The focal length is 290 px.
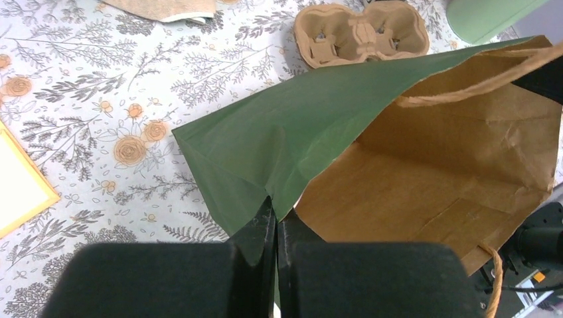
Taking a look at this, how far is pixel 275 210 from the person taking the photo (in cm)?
11.8

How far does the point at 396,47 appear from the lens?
1.584 feet

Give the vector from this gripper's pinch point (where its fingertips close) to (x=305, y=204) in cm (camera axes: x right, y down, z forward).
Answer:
(2.8, 2.9, 17.0)

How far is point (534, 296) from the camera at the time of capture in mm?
451

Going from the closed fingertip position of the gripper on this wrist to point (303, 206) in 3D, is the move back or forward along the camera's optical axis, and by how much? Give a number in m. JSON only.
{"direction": "forward", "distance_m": 0.168}

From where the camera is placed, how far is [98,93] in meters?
0.381

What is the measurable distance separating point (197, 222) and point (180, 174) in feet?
0.224

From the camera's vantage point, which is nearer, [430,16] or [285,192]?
[285,192]

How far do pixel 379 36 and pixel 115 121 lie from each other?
430 millimetres

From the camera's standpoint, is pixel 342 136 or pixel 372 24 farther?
pixel 372 24

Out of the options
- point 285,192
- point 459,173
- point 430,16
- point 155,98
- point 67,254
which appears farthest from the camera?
point 430,16

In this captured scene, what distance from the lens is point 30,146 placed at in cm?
35.3

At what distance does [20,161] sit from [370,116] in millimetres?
416

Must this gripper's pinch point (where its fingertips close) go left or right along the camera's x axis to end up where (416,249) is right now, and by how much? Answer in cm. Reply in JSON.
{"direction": "right", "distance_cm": 1.8}

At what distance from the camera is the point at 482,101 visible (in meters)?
0.217

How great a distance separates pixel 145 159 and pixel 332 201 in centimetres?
25.1

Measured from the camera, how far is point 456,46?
521mm

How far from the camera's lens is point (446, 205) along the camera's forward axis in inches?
9.27

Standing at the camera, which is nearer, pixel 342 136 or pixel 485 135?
pixel 342 136

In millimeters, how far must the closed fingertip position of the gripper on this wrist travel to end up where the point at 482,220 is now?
165

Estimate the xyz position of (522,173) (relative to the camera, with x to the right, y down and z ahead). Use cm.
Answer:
(18.2, 0.9, 21.4)

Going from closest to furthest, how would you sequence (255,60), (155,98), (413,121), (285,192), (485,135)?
1. (285,192)
2. (485,135)
3. (413,121)
4. (155,98)
5. (255,60)

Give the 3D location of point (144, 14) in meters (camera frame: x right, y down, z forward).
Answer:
(-0.198, -0.211, 0.403)

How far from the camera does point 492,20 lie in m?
0.473

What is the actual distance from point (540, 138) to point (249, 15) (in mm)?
405

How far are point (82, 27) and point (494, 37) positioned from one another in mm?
705

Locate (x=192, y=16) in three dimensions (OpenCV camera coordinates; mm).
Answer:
(-130, -210, 407)
